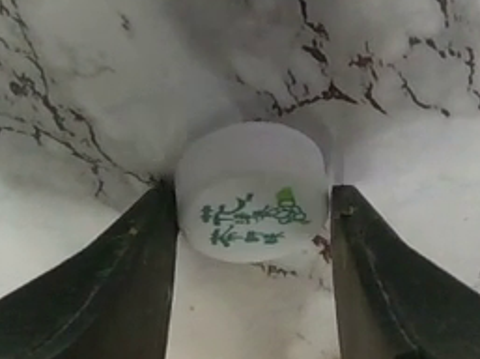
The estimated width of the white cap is 0.03 meters.
